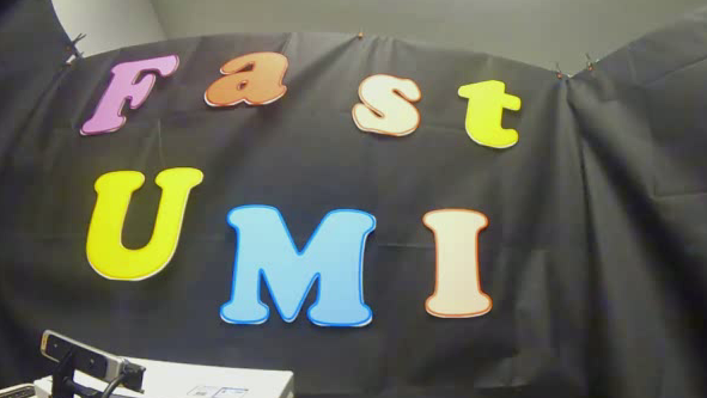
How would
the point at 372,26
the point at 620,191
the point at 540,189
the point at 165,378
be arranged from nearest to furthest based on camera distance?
the point at 165,378 → the point at 620,191 → the point at 540,189 → the point at 372,26

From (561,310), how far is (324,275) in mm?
595

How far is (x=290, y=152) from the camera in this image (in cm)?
97.8

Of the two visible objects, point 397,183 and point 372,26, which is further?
point 372,26

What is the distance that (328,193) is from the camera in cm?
94.1

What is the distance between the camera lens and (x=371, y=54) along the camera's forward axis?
115.3cm

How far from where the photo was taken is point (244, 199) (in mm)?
916

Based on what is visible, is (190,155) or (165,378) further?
(190,155)

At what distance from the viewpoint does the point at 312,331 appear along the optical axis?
0.805 m

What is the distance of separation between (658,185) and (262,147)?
3.150 ft

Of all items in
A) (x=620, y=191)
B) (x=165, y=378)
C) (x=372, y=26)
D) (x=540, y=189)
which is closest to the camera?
(x=165, y=378)

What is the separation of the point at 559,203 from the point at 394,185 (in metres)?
0.451

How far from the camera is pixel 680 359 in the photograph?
1.587 feet

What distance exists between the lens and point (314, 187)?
94.4cm

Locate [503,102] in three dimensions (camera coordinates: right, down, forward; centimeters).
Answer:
(43.6, -36.6, 110.9)

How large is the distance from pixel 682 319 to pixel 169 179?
4.106 ft

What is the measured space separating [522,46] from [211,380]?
61.66 inches

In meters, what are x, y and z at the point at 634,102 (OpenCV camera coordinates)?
(0.703, -0.357, 0.805)

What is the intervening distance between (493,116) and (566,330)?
2.403 ft

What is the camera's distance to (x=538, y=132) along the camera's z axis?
1059mm

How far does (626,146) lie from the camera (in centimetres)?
80.6

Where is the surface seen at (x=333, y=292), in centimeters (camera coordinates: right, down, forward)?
(-5.0, 23.5, 84.3)
